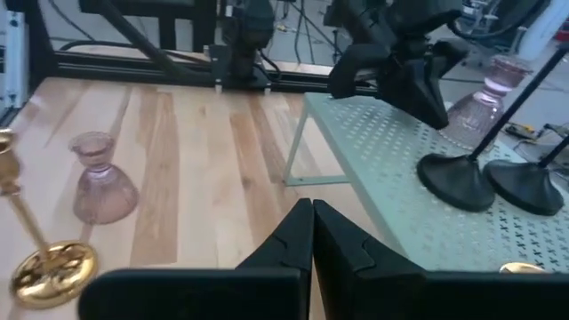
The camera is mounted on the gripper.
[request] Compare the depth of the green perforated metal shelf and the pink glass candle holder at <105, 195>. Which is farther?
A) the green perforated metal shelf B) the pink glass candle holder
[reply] B
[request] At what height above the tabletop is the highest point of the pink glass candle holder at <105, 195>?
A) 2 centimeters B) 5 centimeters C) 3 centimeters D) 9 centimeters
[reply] D
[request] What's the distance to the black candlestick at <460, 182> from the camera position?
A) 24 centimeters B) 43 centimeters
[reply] A
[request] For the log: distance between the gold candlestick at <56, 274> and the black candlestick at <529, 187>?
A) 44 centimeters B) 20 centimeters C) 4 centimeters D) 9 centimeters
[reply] A
